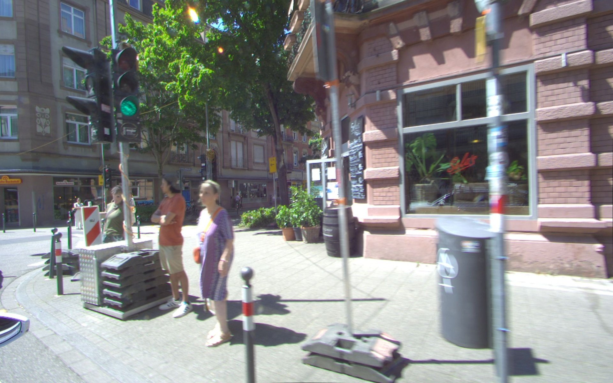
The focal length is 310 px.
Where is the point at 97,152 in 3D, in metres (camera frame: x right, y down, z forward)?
(-14.89, -3.08, 22.29)

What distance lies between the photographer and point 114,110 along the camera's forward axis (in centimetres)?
399

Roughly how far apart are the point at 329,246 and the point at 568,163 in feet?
13.2

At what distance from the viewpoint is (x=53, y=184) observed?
1994cm

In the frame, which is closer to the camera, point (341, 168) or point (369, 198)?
point (369, 198)

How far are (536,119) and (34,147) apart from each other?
81.6ft

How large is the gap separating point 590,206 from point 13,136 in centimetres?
2675

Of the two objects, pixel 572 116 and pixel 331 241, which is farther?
pixel 331 241

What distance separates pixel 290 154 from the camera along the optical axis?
139ft

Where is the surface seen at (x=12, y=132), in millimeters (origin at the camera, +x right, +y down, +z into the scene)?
(-18068, -3841, 19227)

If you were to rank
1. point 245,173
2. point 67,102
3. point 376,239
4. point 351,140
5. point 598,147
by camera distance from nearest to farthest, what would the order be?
point 67,102 < point 598,147 < point 376,239 < point 351,140 < point 245,173

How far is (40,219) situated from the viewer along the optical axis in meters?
19.3

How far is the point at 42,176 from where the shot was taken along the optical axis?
19.5 m

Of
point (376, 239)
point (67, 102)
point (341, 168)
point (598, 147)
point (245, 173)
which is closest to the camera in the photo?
point (67, 102)

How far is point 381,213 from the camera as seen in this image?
599cm

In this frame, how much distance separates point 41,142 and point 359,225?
22161 millimetres

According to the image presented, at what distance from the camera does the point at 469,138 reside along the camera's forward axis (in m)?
8.54

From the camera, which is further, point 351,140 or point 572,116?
point 351,140

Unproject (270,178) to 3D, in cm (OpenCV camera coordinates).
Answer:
(-447, -227, 3882)

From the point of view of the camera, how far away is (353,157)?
6377 mm

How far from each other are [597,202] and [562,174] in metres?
0.58

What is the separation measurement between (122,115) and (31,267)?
549cm

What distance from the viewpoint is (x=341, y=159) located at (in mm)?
8330
